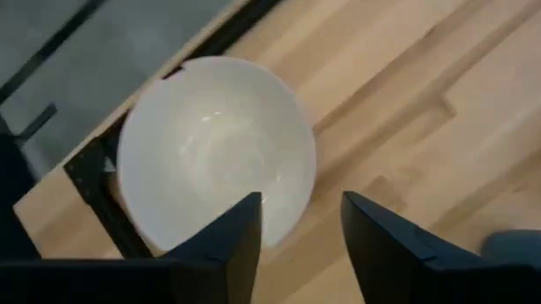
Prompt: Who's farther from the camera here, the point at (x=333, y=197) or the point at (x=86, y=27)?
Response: The point at (x=86, y=27)

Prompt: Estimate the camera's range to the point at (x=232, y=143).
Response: Approximately 12.9 inches

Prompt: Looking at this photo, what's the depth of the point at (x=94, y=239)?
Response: Approximately 12.9 inches

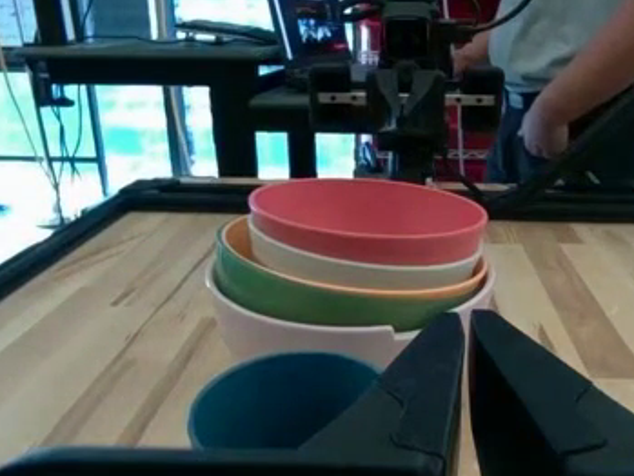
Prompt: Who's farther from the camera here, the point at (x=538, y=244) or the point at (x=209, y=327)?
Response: The point at (x=538, y=244)

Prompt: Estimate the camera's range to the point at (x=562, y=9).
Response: Approximately 35.3 inches

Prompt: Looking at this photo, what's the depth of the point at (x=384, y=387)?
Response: Approximately 2.9 inches

